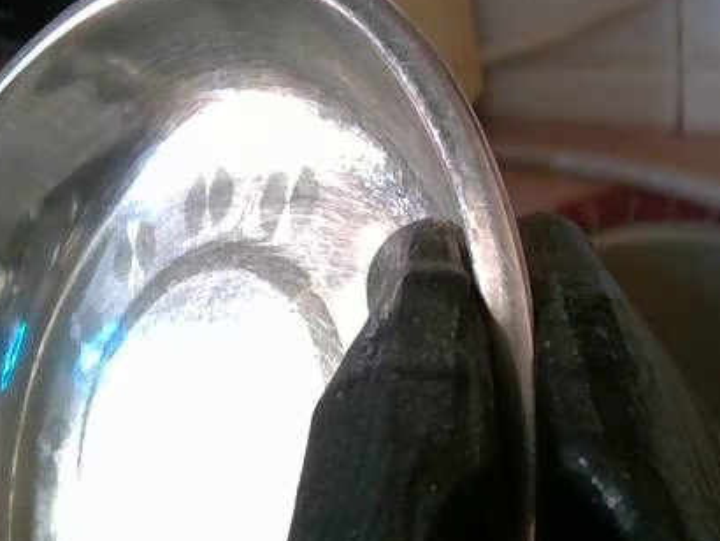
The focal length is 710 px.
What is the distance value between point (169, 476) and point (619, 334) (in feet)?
0.372

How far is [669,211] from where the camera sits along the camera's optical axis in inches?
12.07

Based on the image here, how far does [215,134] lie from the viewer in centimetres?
15.4

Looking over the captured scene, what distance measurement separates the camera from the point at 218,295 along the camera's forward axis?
15.1cm

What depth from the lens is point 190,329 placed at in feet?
0.508

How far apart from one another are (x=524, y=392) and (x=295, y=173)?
0.277ft

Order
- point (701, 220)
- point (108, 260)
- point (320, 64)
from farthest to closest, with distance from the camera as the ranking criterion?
point (701, 220), point (108, 260), point (320, 64)

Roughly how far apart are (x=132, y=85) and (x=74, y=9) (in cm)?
1.9

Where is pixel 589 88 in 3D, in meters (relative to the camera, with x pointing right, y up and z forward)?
(0.131, 0.104, 0.381)

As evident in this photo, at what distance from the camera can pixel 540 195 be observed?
336 mm

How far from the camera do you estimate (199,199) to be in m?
0.158

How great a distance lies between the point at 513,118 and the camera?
420mm

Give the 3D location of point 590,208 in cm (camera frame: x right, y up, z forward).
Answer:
(11.0, 3.0, 32.2)

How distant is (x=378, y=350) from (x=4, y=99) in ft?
0.431

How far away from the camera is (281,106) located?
0.140 meters

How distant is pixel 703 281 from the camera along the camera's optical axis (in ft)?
0.982

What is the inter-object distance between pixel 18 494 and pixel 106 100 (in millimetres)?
94

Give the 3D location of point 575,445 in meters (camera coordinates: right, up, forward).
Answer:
(0.018, -0.015, 0.058)

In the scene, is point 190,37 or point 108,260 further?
point 108,260

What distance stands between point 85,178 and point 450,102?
0.118m

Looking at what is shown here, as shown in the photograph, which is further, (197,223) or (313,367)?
(197,223)

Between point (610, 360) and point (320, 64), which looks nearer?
point (610, 360)

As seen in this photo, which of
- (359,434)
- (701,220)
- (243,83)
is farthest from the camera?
(701,220)
